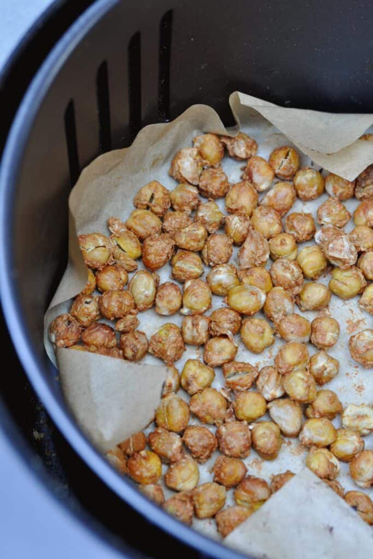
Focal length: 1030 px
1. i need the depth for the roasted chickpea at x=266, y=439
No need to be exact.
Its depth is about 266 mm.
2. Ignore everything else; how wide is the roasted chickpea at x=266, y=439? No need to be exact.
10 mm, roughly.
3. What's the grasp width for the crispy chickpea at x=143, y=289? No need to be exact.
8 mm or so.
